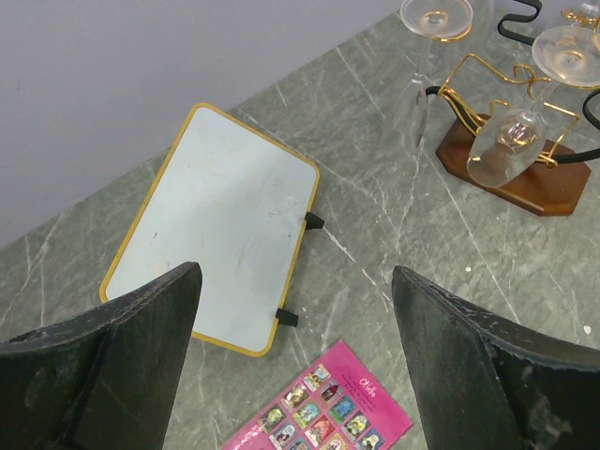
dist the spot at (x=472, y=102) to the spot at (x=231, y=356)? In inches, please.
I get 23.0 inches.
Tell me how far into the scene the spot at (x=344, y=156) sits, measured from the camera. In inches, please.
Depth: 24.3 inches.
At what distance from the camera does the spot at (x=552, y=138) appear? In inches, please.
It's 23.7 inches away.
